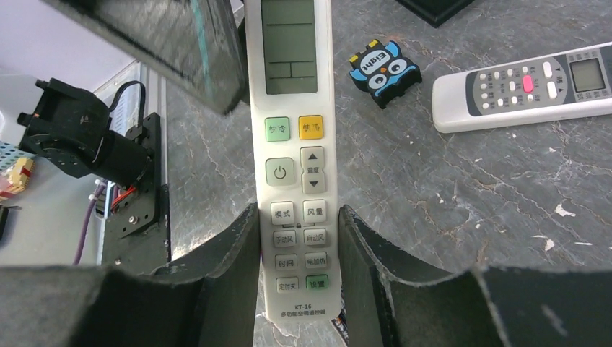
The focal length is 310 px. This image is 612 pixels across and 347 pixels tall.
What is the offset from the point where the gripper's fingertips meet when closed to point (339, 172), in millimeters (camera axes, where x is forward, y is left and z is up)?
(152, -35, 19)

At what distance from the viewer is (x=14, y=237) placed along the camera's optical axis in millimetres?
560

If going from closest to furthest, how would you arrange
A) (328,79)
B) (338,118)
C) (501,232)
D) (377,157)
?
(328,79) → (501,232) → (377,157) → (338,118)

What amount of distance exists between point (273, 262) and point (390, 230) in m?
0.15

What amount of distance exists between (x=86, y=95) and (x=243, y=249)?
14.63 inches

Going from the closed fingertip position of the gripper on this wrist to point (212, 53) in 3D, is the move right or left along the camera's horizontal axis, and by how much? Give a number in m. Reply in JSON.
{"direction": "left", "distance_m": 0.026}

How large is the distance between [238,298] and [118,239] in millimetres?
402

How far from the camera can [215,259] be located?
82 millimetres

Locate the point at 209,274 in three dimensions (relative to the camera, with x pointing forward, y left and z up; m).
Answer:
(0.070, 0.021, -0.022)

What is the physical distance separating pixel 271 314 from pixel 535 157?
219 millimetres

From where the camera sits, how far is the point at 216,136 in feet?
1.35

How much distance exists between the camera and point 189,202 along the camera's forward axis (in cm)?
38.3

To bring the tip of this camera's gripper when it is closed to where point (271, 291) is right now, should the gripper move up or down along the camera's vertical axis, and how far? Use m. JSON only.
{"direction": "down", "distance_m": 0.034}

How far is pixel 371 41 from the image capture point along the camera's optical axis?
0.35 m

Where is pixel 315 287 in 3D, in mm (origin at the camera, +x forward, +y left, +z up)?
(137, -5, -50)

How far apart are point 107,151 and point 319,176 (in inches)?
14.21

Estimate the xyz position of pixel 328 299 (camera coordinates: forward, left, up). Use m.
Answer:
(0.138, -0.011, -0.056)

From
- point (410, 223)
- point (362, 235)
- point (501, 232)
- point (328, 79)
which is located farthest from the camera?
point (410, 223)

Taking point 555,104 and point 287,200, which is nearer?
point 287,200

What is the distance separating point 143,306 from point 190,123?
17.56 inches

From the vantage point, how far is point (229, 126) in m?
0.41

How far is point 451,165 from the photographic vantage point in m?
0.25

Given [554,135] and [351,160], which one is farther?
[351,160]

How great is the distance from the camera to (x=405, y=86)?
0.986 ft

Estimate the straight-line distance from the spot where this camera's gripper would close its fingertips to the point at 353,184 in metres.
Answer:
0.15

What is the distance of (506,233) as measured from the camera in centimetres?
21.7

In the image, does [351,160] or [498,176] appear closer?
[498,176]
